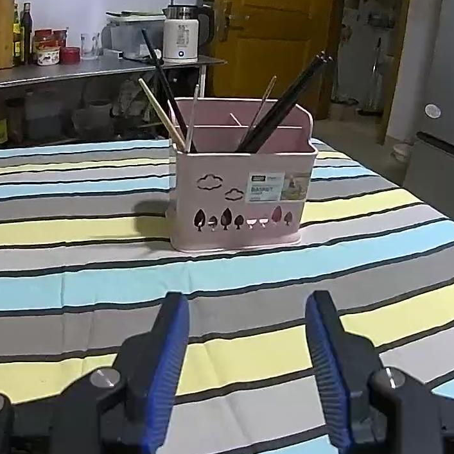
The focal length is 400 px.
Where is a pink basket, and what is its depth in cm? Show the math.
Position in the image: (230, 201)
Edge pixels: (175, 174), (309, 176)
Span in pixels = sqrt((309 - 175)**2 + (176 - 174)**2) = 134 px
Actual span ~ 13.8 cm
Distance from the camera = focal length * actual span / span in pixels = 400 * 13.8 / 134 = 41.2 cm
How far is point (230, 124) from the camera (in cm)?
45.0
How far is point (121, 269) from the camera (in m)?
0.364
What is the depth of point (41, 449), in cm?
6.0
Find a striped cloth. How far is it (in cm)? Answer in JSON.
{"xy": [13, 276], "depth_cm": 32.7}
